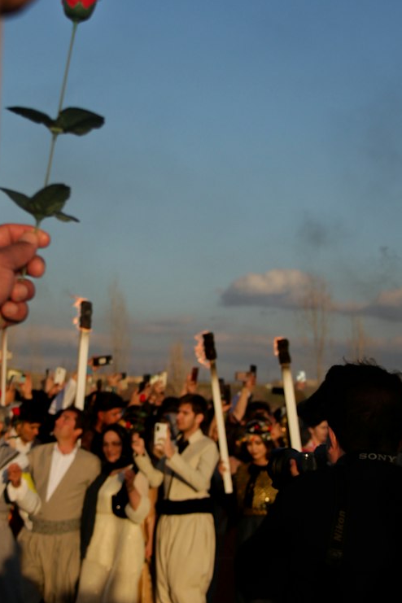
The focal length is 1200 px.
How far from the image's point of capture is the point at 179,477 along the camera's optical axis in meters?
10.1

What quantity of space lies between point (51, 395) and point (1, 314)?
14997 mm

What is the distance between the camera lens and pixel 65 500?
10048mm

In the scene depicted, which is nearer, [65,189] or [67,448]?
[65,189]

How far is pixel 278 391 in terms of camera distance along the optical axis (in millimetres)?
14288

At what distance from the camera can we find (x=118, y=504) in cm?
1013

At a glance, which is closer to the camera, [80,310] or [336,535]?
[336,535]

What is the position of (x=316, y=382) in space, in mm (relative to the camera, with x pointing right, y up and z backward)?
(4881, -3394, -50932)

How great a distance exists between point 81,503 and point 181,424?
1098 mm

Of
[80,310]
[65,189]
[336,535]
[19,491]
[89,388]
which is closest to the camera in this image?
[65,189]

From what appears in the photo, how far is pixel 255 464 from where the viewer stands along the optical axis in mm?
10203

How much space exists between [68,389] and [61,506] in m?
3.43

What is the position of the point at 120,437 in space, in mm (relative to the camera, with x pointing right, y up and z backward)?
(-704, -1191, -10505)

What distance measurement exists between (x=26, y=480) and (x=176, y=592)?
5.32 feet

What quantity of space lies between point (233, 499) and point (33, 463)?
171cm

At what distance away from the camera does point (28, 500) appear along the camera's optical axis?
9369mm

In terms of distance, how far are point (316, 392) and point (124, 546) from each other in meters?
6.57

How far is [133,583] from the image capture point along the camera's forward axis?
10.2 metres

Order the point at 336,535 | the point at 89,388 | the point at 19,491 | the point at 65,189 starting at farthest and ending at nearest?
1. the point at 89,388
2. the point at 19,491
3. the point at 336,535
4. the point at 65,189

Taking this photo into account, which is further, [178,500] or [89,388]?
[89,388]

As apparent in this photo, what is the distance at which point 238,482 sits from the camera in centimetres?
1069

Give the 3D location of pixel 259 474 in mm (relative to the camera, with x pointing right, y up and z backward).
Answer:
(480, -1435, -9994)

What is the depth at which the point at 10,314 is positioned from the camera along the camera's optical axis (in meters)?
1.93
